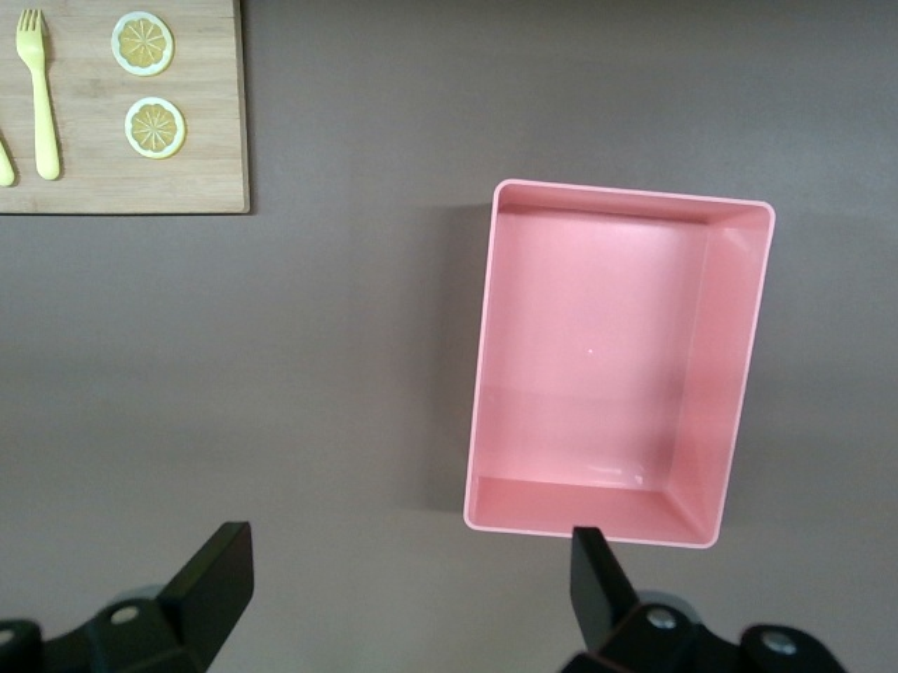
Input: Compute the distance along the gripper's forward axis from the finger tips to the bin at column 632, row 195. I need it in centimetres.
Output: 32.8 cm
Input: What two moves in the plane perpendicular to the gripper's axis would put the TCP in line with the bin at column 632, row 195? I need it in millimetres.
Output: right: 171 mm and up: 148 mm
